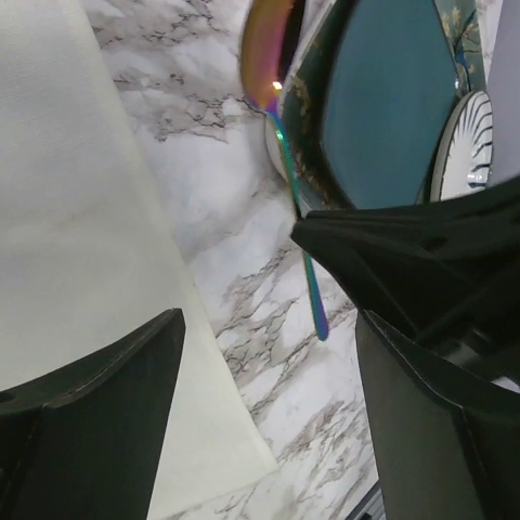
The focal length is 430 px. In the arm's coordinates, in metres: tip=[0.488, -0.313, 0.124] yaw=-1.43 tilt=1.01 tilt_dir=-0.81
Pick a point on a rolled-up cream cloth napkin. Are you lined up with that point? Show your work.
Rolled-up cream cloth napkin: pixel (59, 259)
Going straight down, the gripper lands at: (116, 262)
Gap right in the picture: about -0.026 m
Gap up in the picture: about 0.009 m
Picture right, in the arm's axes = (cos(yaw), sin(yaw)) = (cos(-1.43), sin(-1.43)) = (0.140, -0.990)
Picture up, in the arm's axes = (-sin(yaw), cos(yaw)) = (0.990, 0.140)
Move = gap right * picture right + gap up * picture up = -0.026 * (0.140, -0.990) + 0.009 * (0.990, 0.140) = (0.005, 0.027) m
Goal = tip + move = (0.488, -0.313) + (0.005, 0.027) = (0.493, -0.286) m
Distance to move = sqrt(0.005^2 + 0.027^2) = 0.027 m
Lined up (within 0.02 m)? 0.027 >= 0.02, so no
